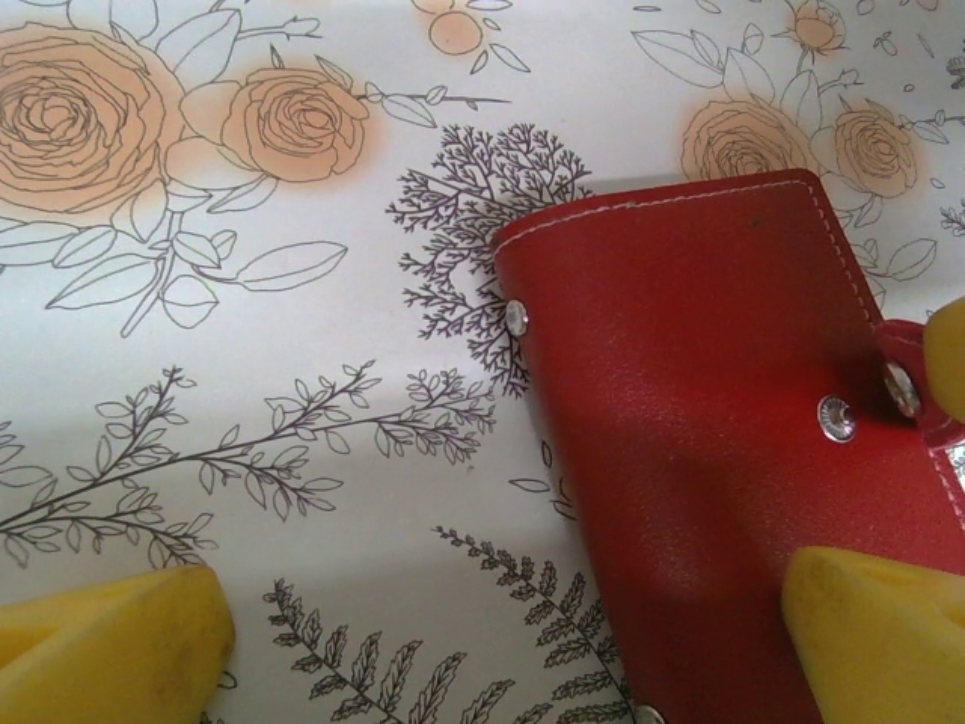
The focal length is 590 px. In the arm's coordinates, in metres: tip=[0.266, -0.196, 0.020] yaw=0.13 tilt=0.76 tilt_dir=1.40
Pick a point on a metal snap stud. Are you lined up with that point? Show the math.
Metal snap stud: pixel (834, 417)
Where the gripper would land if lowered straight down: (480, 572)
Offset right in the picture ≈ 0.062 m
Offset up in the picture ≈ 0.026 m
Picture right, in the arm's axes = (cos(yaw), sin(yaw)) = (cos(0.13), sin(0.13)) = (0.992, 0.130)
Picture up, in the arm's axes = (-sin(yaw), cos(yaw)) = (-0.130, 0.992)
Move = offset right * picture right + offset up * picture up = 0.062 * (0.992, 0.130) + 0.026 * (-0.130, 0.992) = (0.058, 0.034) m
Goal = tip + move = (0.266, -0.196) + (0.058, 0.034) = (0.324, -0.162) m
Length of the move = sqrt(0.058^2 + 0.034^2) = 0.067 m
Lined up (within 0.02 m)? 0.067 >= 0.02, so no
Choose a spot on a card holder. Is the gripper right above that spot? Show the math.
Card holder: pixel (709, 392)
Where the gripper would land if lowered straight down: (480, 572)
Offset right in the picture ≈ 0.036 m
Offset up in the picture ≈ 0.030 m
Picture right, in the arm's axes = (cos(yaw), sin(yaw)) = (cos(0.13), sin(0.13)) = (0.992, 0.130)
Picture up, in the arm's axes = (-sin(yaw), cos(yaw)) = (-0.130, 0.992)
Move = offset right * picture right + offset up * picture up = 0.036 * (0.992, 0.130) + 0.030 * (-0.130, 0.992) = (0.032, 0.034) m
Goal = tip + move = (0.266, -0.196) + (0.032, 0.034) = (0.298, -0.162) m
Length of the move = sqrt(0.032^2 + 0.034^2) = 0.047 m
Lined up (within 0.02 m)? 0.047 >= 0.02, so no
